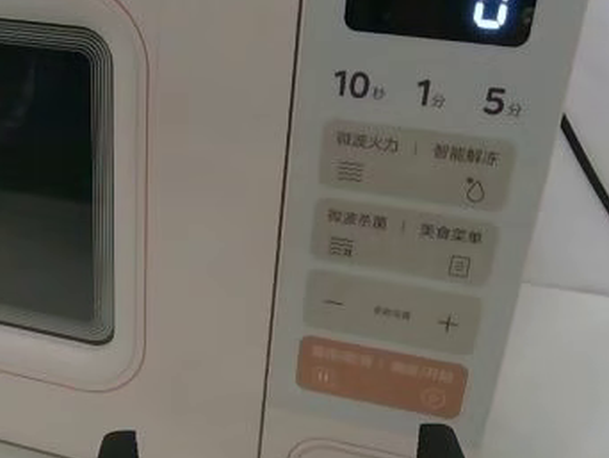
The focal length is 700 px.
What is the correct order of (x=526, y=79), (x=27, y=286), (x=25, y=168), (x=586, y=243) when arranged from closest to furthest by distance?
(x=526, y=79) < (x=25, y=168) < (x=27, y=286) < (x=586, y=243)

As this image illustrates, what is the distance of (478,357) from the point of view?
0.24 meters

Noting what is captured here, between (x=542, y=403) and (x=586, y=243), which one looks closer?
(x=542, y=403)

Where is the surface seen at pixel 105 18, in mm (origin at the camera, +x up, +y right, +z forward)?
(70, -66, 227)

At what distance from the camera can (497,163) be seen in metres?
0.22

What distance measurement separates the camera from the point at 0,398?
299mm

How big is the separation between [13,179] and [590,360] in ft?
1.21

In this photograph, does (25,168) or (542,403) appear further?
(542,403)

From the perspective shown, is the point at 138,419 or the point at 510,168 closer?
the point at 510,168

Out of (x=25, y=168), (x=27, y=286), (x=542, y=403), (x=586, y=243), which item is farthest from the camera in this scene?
(x=586, y=243)

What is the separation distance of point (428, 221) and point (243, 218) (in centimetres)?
6.2

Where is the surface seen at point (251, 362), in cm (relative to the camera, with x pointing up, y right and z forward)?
(-5.0, -2.0, 26.3)

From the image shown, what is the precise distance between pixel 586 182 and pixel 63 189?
39.2 centimetres

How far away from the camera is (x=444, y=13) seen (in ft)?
0.68

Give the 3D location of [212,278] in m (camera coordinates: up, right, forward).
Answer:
(-0.018, -0.034, 0.254)

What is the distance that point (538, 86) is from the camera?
20.9 cm

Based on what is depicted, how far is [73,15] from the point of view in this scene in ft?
0.75

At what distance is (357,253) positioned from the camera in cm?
23.9

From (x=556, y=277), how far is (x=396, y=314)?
1.142 ft

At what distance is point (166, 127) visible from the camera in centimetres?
23.6

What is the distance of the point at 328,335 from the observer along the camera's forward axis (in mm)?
252

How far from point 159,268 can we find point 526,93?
0.14 metres

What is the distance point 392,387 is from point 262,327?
0.05 m
